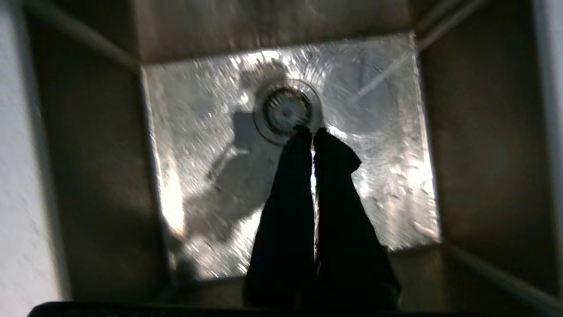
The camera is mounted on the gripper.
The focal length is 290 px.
The depth of the point at (50, 137) is 28.4cm.
The depth of the point at (56, 203) is 27.8cm.
The depth of the point at (506, 120) is 34.7cm.
The depth of the point at (432, 208) is 50.4cm.
